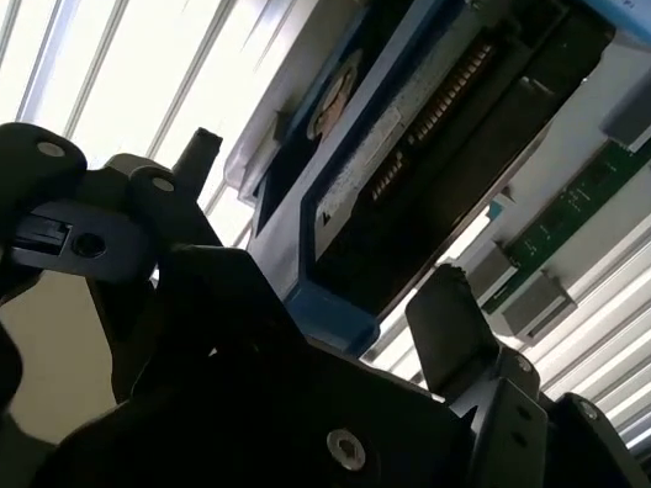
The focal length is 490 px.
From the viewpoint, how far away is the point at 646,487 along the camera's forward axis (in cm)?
8.9

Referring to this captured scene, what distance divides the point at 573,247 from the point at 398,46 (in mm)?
202

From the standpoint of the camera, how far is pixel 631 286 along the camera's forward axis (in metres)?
0.300

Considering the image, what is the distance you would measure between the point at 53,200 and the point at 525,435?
0.090 m

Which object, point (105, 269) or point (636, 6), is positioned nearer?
point (636, 6)

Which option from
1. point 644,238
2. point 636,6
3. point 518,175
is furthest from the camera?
point 644,238

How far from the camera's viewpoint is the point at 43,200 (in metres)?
0.081

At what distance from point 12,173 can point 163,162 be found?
0.177 meters

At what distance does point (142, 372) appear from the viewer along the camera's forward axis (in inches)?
3.25

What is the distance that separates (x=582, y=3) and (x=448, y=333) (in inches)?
3.20

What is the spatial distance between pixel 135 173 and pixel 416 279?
6.4 centimetres

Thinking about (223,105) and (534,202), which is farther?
(534,202)

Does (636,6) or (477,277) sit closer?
(636,6)

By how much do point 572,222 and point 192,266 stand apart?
21.6 cm

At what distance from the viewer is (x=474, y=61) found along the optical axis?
8.4cm

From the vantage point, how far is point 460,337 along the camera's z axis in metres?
0.124

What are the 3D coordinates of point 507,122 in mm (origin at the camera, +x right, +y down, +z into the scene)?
(32, -22, 87)

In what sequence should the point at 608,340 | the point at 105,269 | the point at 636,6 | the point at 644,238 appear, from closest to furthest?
the point at 636,6
the point at 105,269
the point at 644,238
the point at 608,340

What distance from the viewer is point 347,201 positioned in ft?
0.333

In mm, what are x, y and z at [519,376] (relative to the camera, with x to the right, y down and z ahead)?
(43, 30, 110)

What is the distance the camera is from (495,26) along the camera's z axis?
0.080 metres

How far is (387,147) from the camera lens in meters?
0.096

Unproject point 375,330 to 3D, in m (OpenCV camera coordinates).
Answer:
(0.011, 0.019, 0.106)
